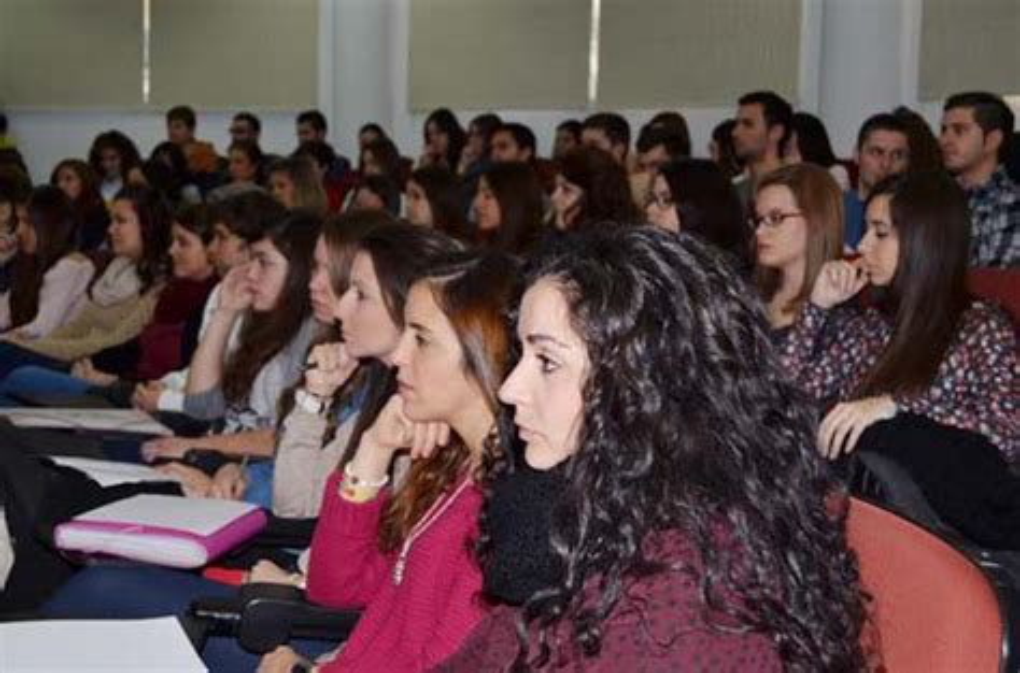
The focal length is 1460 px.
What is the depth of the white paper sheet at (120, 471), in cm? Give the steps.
Edge pixels: (58, 465), (174, 478)
Actual size ≈ 25.4 cm
Size in pixels = √((174 - 58)² + (478 - 465)²) = 117 px
Depth = focal length · actual size / size in pixels = 1460 · 25.4 / 117 = 317.0 cm
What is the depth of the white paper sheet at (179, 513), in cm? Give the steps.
Edge pixels: (98, 507), (263, 520)
Actual size ≈ 28.7 cm
Size in pixels = √((263 - 98)² + (520 - 507)²) = 166 px
Depth = focal length · actual size / size in pixels = 1460 · 28.7 / 166 = 252.4 cm
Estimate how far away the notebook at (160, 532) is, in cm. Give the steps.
Edge pixels: (57, 525), (246, 540)
Actual size ≈ 31.6 cm
Size in pixels = √((246 - 57)² + (540 - 525)²) = 190 px
Depth = focal length · actual size / size in pixels = 1460 · 31.6 / 190 = 242.8 cm
